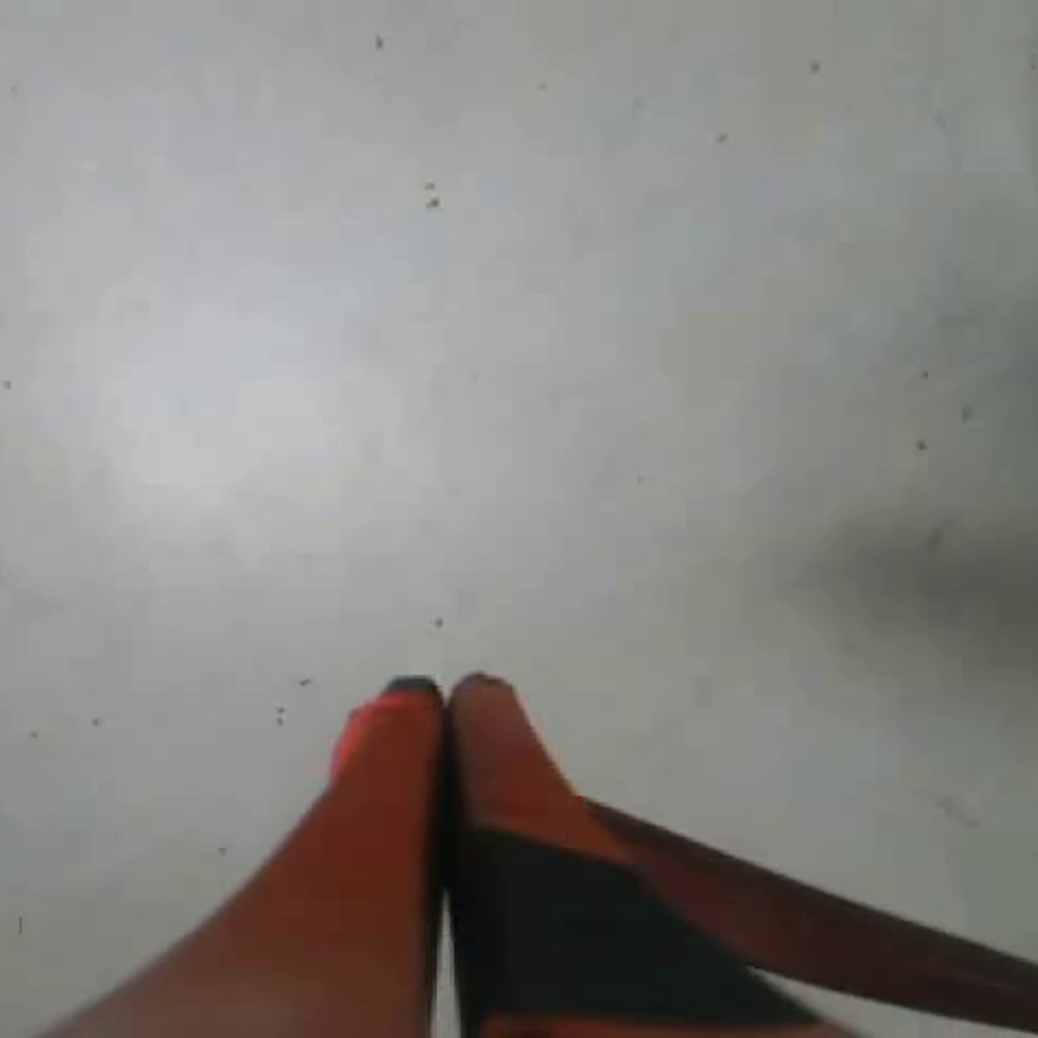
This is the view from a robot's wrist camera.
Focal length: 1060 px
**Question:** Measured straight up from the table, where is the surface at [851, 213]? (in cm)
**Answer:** Its height is 0.0cm.

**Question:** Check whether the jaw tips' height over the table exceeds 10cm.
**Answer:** no

